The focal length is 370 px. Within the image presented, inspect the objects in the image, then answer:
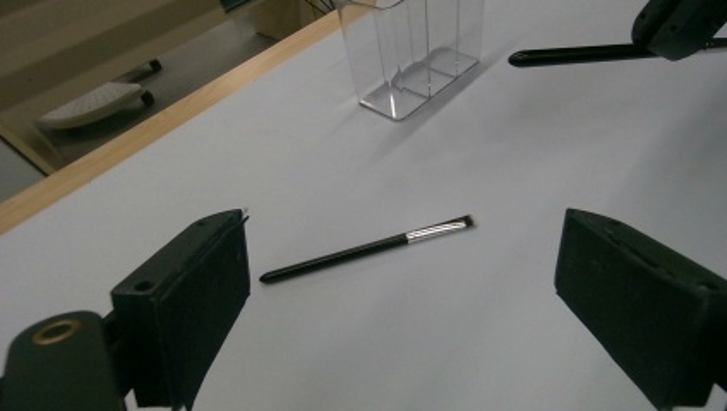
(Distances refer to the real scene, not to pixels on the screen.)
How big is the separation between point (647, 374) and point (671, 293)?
0.02 m

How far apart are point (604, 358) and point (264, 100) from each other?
14.46 inches

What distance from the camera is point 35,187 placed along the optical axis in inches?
15.91

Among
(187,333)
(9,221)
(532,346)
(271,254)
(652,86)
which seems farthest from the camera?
(9,221)

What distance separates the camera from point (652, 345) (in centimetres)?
6.8

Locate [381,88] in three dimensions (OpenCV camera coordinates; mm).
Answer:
(15, -102, 324)

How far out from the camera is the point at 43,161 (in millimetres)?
1151

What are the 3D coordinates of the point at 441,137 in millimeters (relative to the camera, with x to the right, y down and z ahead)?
(65, -57, 313)

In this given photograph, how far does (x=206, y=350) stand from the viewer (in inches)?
2.99

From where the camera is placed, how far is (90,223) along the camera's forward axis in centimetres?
31.9

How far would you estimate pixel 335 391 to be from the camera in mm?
198

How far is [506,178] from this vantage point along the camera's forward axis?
0.27m

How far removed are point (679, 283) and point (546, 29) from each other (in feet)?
1.37

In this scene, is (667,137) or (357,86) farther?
(357,86)

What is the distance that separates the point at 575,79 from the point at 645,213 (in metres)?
0.16

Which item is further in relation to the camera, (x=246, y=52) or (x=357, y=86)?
(x=246, y=52)

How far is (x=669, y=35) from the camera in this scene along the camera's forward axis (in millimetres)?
168

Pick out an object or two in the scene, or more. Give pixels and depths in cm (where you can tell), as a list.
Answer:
- clear acrylic organizer (412, 52)
- thin black makeup brush (369, 249): 24.8 cm
